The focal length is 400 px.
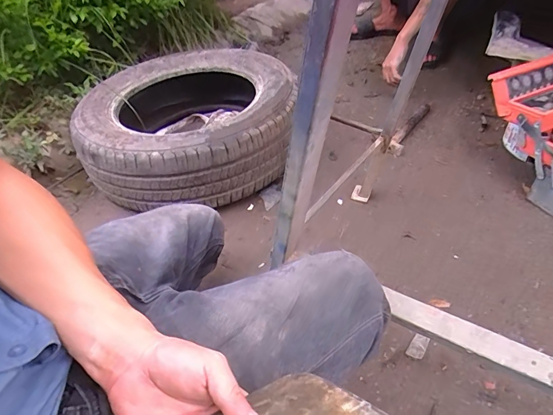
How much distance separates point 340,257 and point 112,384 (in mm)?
311

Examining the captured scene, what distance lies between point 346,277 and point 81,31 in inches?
46.81

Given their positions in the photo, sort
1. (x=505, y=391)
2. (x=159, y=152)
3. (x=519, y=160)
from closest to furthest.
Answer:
(x=505, y=391) < (x=159, y=152) < (x=519, y=160)

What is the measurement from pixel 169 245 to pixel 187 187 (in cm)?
36.0

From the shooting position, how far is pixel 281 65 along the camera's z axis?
3.735 feet

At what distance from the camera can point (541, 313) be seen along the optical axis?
30.94 inches

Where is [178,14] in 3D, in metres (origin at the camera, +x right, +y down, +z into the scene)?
(-0.368, -0.726, 1.499)

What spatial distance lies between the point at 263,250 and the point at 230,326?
1.780 ft

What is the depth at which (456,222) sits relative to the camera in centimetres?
96.2

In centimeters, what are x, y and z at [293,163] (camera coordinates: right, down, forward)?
(2.0, -5.5, 49.0)

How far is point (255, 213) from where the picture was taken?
1026 millimetres

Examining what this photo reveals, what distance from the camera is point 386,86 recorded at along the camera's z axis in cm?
144.0

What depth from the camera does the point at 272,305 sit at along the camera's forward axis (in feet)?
1.40

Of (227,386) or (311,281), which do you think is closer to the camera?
(227,386)

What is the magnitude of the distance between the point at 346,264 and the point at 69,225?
1.060 ft

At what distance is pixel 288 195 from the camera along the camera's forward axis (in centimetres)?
53.9

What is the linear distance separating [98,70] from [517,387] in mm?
1431

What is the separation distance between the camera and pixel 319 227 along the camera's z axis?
98.9 centimetres

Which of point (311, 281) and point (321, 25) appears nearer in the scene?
point (321, 25)

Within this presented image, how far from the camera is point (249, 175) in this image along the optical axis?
38.50 inches

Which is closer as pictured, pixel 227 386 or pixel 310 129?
pixel 227 386

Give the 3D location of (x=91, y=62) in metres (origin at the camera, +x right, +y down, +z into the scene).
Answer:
(-0.618, -0.483, 1.326)

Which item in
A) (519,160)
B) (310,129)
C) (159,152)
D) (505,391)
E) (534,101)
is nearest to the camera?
(310,129)
